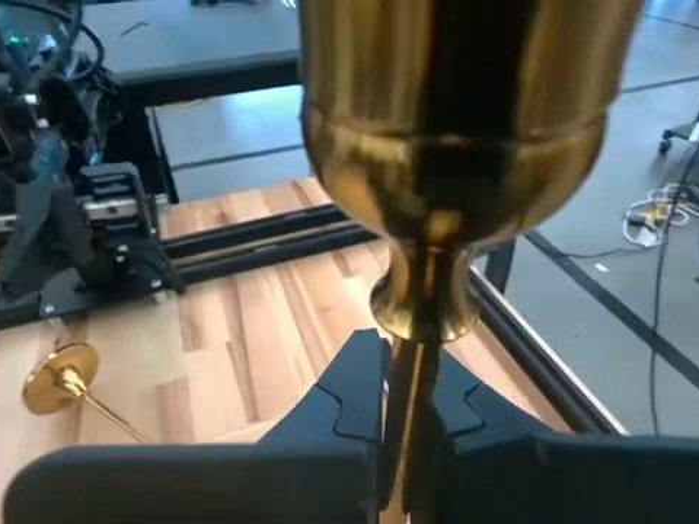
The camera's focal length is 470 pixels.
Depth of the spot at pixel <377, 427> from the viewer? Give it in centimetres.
Estimated at 6.4 centimetres.
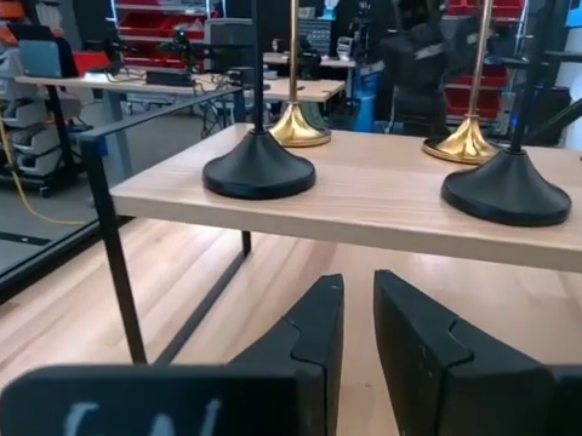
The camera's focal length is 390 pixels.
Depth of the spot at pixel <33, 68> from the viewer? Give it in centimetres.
Estimated at 239.1 centimetres.
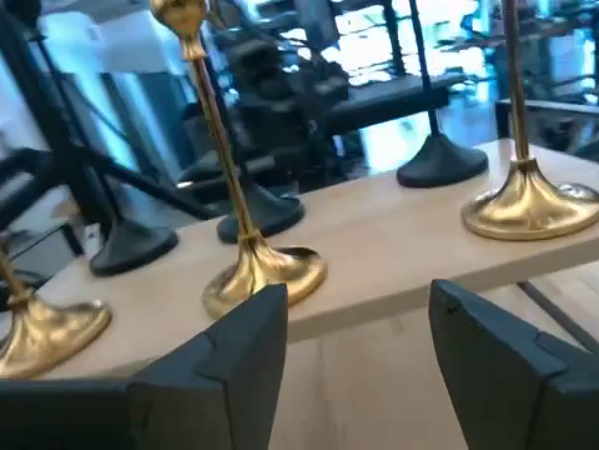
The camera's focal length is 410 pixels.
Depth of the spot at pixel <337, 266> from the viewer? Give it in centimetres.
Estimated at 22.1 centimetres.
